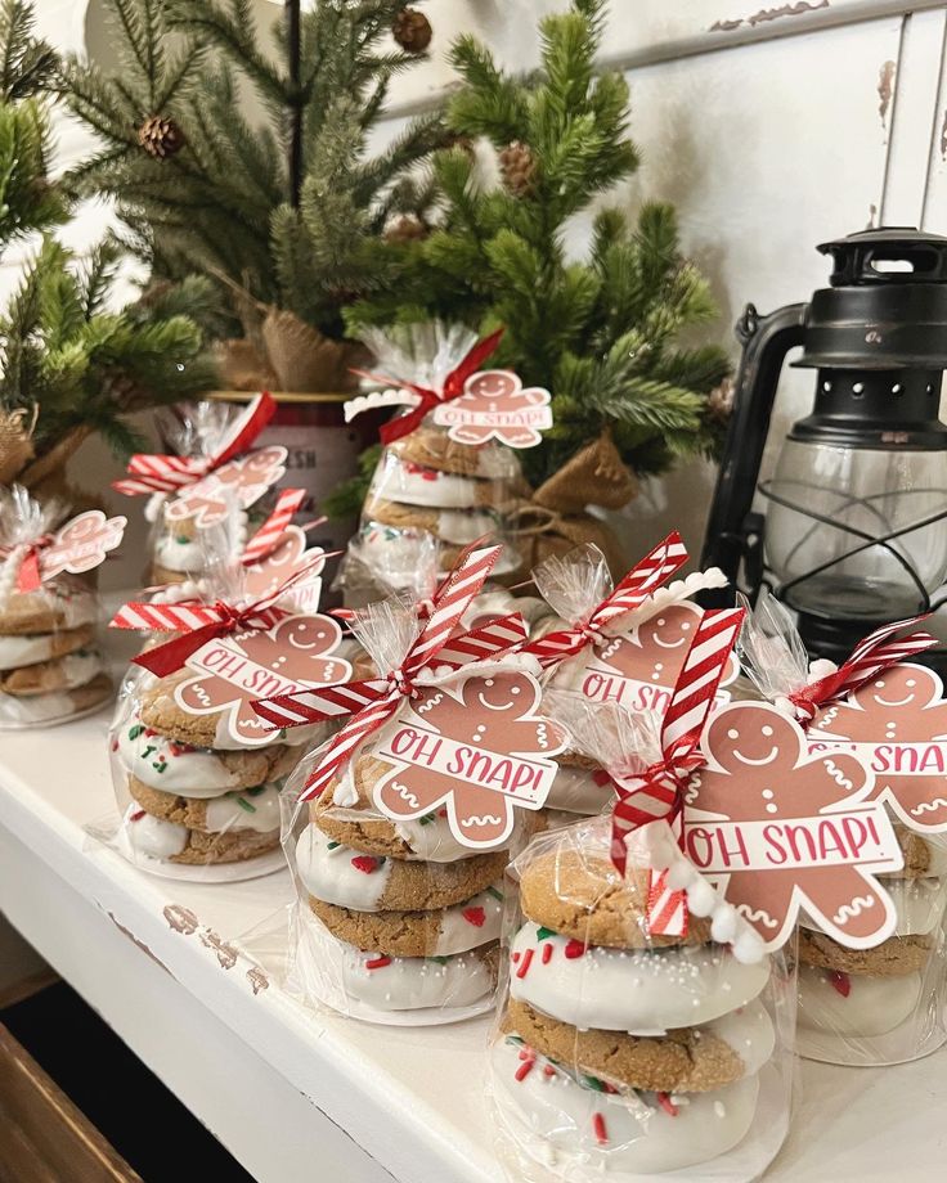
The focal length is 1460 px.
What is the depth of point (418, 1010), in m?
0.456
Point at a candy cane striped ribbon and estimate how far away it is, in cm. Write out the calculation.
Pixel: (676, 760)
Opposite edges: (650, 930), (714, 611)
Size in the image = √((714 − 650)² + (930 − 611)²) = 325 px
Physical size ≈ 9.3 cm
Depth = focal length × physical size ÷ size in the image = 1460 × 9.3 ÷ 325 = 41.8 cm
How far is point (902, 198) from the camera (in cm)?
62.3
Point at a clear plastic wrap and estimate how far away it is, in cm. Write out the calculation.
Pixel: (407, 866)
Opposite edges: (380, 1020), (414, 607)
Size in the image = √((414 − 380)² + (1020 − 607)²) = 414 px
Physical size ≈ 12.9 cm
Depth = focal length × physical size ÷ size in the image = 1460 × 12.9 ÷ 414 = 45.5 cm
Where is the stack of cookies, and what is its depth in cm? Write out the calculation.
Pixel: (623, 1025)
Opposite edges: (543, 840), (685, 1166)
Size in the image = √((685 − 543)² + (1166 − 840)²) = 356 px
Physical size ≈ 9.6 cm
Depth = focal length × physical size ÷ size in the image = 1460 × 9.6 ÷ 356 = 39.4 cm
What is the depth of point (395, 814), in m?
0.430
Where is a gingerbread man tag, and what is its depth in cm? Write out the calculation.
Pixel: (790, 831)
Opposite edges: (710, 723), (875, 944)
Size in the image = √((875 − 710)² + (944 − 723)²) = 276 px
Physical size ≈ 7.7 cm
Depth = focal length × physical size ÷ size in the image = 1460 × 7.7 ÷ 276 = 40.7 cm
